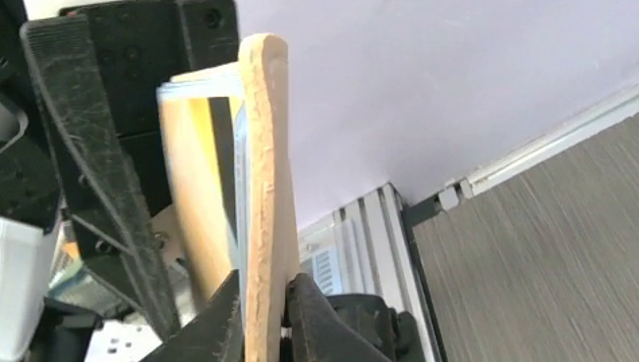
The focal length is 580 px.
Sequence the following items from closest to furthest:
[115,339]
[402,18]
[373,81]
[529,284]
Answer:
[115,339]
[529,284]
[402,18]
[373,81]

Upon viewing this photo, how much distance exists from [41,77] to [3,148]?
0.424 ft

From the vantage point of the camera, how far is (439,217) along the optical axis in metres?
0.689

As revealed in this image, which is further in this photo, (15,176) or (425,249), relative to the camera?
(425,249)

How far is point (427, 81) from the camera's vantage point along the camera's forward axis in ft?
2.280

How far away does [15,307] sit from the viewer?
15.16 inches

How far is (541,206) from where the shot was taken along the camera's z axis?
61.4 centimetres

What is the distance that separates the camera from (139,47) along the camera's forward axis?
8.32 inches

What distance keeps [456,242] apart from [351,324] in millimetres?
220

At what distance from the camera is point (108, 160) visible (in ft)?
0.643

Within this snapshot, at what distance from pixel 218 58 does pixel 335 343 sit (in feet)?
0.496

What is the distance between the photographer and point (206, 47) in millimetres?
218

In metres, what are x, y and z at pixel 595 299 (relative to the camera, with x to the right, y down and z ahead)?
(0.238, 0.103, 0.515)

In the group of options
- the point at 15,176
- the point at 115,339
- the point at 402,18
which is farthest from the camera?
the point at 402,18

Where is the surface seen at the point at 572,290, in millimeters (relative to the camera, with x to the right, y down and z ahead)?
(226, 98, 532)

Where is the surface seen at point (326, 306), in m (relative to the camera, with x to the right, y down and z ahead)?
(0.001, 0.025, 0.115)

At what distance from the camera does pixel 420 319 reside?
1.977ft

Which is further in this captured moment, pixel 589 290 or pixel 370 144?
pixel 370 144

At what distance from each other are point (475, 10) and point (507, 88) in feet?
0.368

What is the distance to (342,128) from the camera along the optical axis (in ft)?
2.390

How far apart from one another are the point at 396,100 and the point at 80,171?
53.6 cm

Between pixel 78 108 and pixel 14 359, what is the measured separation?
304 mm

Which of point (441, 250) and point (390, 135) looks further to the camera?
point (390, 135)
